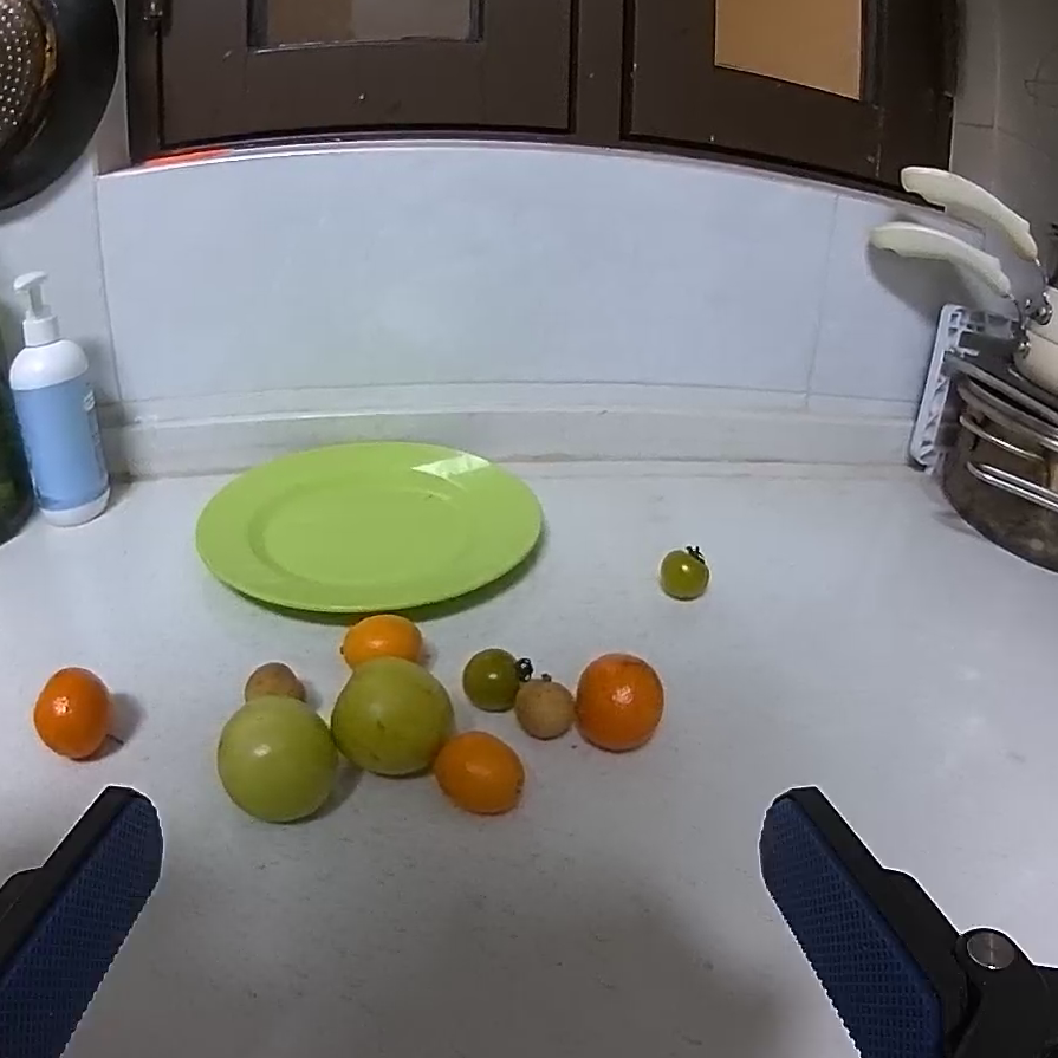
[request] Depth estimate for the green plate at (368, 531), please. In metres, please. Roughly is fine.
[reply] 0.47 m
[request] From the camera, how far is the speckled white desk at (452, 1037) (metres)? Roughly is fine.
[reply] 0.20 m
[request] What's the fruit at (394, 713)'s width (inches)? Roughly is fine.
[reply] 2 in
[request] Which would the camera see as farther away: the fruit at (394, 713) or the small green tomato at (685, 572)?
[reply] the small green tomato
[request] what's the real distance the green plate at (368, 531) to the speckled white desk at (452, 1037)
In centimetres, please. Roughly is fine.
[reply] 32 cm
